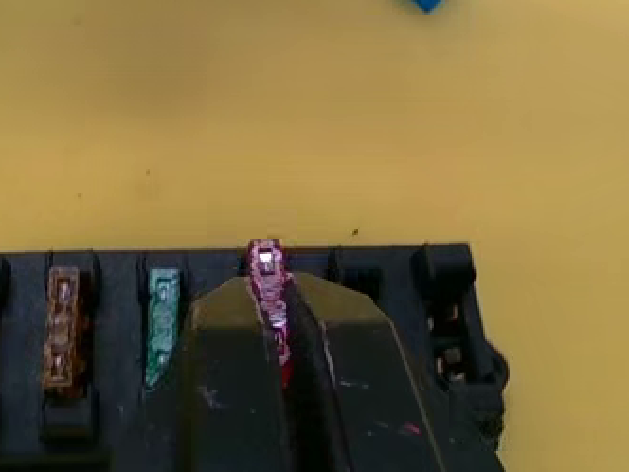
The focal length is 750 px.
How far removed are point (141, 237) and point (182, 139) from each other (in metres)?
0.026

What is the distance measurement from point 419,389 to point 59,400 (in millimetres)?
68

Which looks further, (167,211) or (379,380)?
(167,211)

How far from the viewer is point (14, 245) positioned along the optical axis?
0.144 meters

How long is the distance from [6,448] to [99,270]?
0.113 feet

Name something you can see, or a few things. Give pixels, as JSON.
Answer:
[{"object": "red fuse", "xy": [264, 281]}]

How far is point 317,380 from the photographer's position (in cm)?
7.1

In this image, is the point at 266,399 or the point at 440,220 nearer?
the point at 266,399

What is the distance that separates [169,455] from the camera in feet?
0.211

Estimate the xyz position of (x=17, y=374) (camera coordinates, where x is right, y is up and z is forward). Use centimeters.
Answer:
(-4.9, -2.3, 11.9)

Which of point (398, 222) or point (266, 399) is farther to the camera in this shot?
point (398, 222)

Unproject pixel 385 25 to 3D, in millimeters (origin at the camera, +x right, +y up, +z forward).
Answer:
(17, 52, 189)

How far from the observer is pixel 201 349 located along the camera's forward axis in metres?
0.072

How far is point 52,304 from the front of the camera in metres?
0.120

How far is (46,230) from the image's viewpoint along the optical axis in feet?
0.483

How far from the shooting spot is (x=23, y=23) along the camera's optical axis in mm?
169

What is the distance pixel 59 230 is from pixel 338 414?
0.324 feet

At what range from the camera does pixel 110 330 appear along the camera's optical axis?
12.5 centimetres
